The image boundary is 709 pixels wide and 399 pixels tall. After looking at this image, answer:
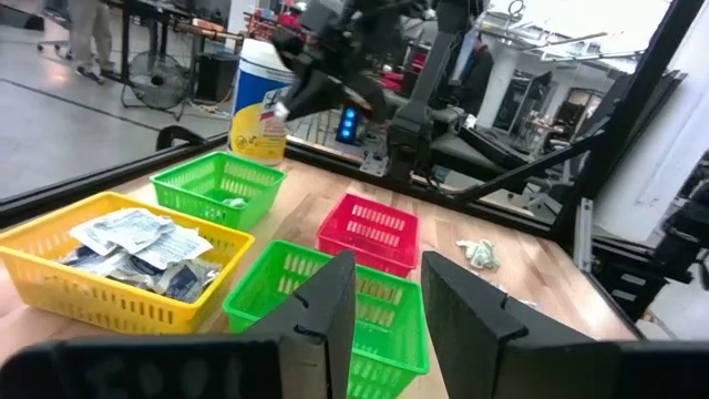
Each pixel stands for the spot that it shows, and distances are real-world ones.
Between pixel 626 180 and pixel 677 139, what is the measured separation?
0.543 meters

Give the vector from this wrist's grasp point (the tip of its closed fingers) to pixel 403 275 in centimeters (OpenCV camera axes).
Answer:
(4.1, 6.1, 29.0)

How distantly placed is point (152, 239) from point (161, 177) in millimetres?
150

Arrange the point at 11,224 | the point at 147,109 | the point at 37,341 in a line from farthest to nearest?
the point at 147,109 > the point at 11,224 > the point at 37,341

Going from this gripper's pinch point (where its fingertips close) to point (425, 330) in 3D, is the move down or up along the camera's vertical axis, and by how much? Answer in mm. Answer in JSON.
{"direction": "down", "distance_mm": 93}

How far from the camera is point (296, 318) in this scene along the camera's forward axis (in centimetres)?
6.5

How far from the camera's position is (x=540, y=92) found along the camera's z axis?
411.4cm

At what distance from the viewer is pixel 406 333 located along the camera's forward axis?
332 mm

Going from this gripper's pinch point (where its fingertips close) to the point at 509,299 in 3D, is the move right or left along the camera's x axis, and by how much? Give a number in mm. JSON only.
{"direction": "right", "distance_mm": 21}

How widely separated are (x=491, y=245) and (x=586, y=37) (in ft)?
14.348

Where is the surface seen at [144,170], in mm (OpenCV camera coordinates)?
(-315, -49, 526)

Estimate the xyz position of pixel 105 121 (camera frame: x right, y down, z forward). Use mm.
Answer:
(-2095, -680, 2955)

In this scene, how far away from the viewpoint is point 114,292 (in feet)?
0.832

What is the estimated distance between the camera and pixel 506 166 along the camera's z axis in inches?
41.37

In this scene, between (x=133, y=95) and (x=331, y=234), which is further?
(x=133, y=95)

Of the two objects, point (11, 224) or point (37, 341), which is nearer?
point (37, 341)

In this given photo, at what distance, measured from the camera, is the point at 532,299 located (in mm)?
517

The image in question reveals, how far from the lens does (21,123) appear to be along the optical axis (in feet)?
8.145

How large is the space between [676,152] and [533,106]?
1415 millimetres

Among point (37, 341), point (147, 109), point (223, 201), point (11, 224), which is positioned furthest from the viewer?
point (147, 109)

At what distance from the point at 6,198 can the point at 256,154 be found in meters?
0.371

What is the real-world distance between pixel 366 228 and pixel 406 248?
0.071 metres

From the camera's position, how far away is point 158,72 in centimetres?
359.5

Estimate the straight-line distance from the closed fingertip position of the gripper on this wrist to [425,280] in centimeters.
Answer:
1.5

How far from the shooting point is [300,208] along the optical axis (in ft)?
1.886

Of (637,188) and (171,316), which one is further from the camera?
(637,188)

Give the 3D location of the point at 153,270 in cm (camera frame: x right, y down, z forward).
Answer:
(-16.2, 5.4, 28.3)
